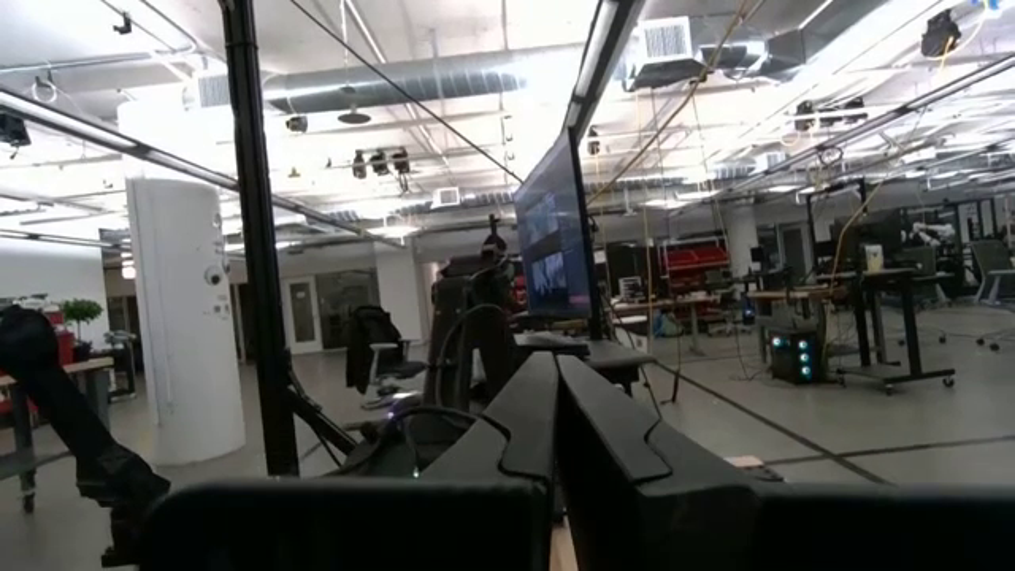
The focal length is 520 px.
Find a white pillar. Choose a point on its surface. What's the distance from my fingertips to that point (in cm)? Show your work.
Where the fingertips would meet: pixel (557, 376), depth ≈ 10.9 cm
White pillar: pixel (738, 214), depth ≈ 537.6 cm
Forward = object depth − fingertip depth = 537.6 − 10.9 = 526.7 cm
Right of the fingertips ≈ 240.3 cm
Down from the fingertips ≈ -78.3 cm
Straight-line distance = √(forward² + right² + down²) = √(526.7² + 240.3² + (-78.3)²) = 584.2 cm
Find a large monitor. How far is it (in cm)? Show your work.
Position in the image: (555, 238)
Edge pixels: (543, 159), (565, 316)
Apparent span = √((565 − 543)² + (316 − 159)²) = 159 px
Physical span ≈ 41.3 cm
Depth = focal length × physical span ÷ apparent span = 520 × 41.3 ÷ 159 = 135.1 cm
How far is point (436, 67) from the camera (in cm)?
349.5
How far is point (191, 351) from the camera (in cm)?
359.4
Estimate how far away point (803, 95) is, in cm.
481.1
